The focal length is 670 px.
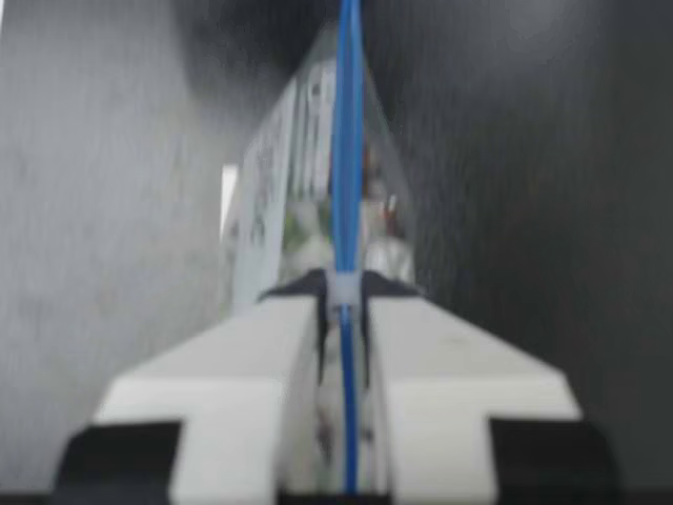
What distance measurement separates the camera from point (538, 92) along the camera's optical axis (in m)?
0.311

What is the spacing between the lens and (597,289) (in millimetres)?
307

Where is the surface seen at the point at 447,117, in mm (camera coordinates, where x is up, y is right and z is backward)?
(66, 52, -305)

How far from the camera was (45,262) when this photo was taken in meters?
0.280

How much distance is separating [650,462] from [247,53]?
259 millimetres

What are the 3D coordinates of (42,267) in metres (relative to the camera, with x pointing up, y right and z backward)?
(-0.002, -0.122, -0.280)

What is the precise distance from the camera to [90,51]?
0.948 feet

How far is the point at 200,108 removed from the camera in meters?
0.293

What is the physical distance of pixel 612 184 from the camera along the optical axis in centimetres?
31.2

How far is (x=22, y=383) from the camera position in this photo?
0.276 m

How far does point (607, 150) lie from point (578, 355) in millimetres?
96

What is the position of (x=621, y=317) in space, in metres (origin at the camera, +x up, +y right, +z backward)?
(-0.025, 0.133, -0.308)

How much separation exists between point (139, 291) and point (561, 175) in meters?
0.196

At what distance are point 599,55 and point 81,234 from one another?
0.820ft

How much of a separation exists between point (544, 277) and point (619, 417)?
7.2 cm

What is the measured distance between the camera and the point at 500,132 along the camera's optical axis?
307 millimetres

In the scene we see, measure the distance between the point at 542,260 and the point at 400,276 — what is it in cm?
7.4

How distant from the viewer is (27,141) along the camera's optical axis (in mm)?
284
